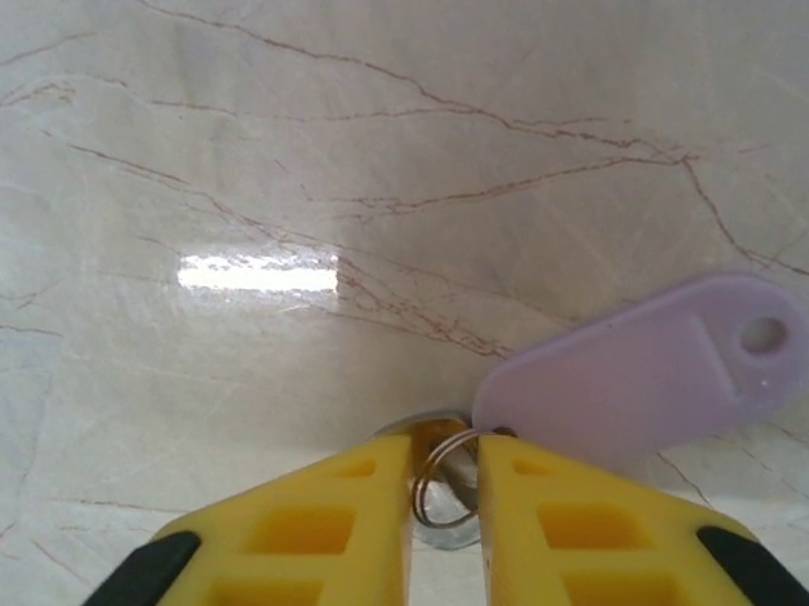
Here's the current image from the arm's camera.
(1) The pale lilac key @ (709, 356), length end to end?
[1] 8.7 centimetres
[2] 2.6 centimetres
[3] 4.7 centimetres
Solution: [3] 4.7 centimetres
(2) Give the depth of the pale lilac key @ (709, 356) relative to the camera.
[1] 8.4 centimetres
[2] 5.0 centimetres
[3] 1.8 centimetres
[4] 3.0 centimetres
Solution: [1] 8.4 centimetres
